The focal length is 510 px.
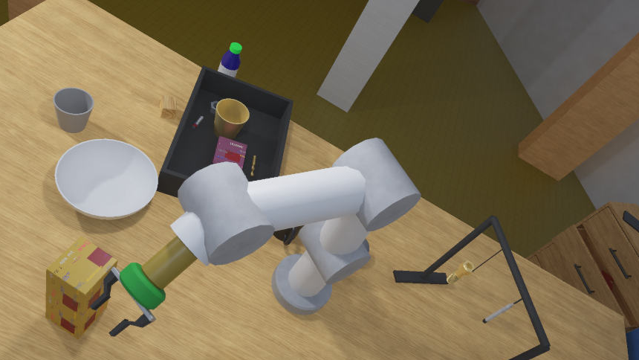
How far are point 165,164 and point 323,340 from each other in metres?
0.52

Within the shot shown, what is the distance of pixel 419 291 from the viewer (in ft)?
4.20

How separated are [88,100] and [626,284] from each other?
2141 millimetres

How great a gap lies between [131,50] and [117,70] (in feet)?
0.30

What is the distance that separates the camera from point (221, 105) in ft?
4.24

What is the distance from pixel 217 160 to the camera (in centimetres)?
122.8

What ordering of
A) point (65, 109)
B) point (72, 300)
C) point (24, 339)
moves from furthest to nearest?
point (65, 109), point (24, 339), point (72, 300)

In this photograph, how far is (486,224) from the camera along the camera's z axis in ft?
3.63

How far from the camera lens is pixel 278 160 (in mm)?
1248

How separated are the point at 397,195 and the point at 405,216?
0.68m

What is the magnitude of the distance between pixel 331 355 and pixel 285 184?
1.647 feet

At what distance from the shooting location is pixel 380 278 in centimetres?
125.6

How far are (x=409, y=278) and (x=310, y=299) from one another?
30.2 cm

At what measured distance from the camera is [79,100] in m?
1.15

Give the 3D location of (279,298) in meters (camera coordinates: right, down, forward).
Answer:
(-0.088, 0.257, 1.094)

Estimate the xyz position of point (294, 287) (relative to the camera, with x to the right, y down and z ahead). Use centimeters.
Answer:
(-5.4, 23.2, 109.0)

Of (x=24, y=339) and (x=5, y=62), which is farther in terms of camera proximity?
(x=5, y=62)

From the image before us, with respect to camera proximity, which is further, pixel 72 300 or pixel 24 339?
pixel 24 339

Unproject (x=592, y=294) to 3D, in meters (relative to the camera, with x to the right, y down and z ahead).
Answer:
(1.180, 0.493, 2.196)

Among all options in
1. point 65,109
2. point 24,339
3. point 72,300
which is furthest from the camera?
point 65,109

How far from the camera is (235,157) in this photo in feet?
4.12

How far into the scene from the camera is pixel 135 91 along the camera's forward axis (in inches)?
50.92
